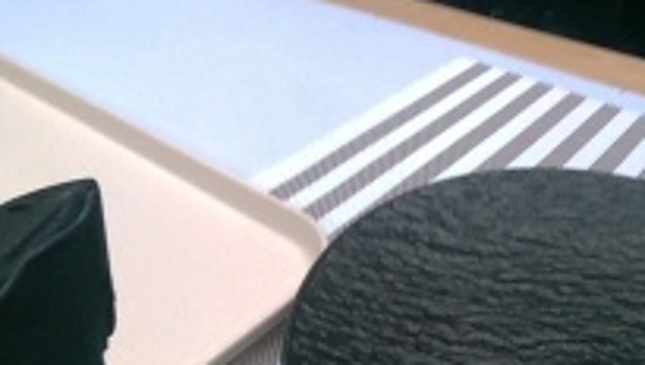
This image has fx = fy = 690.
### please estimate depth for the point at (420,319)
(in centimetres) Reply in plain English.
Measured from the camera, the point at (420,319) is 24.9 cm away.

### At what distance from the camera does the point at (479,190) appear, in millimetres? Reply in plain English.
The estimated depth of the point at (479,190) from the camera is 299 mm.

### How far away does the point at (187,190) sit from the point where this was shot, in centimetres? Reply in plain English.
Relative to the camera, the point at (187,190) sits at a depth of 33.9 cm.

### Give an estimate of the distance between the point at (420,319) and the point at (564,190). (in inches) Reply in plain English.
Going straight from the point at (420,319) to the point at (564,190) covers 3.8 in.

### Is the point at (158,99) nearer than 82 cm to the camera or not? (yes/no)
Yes

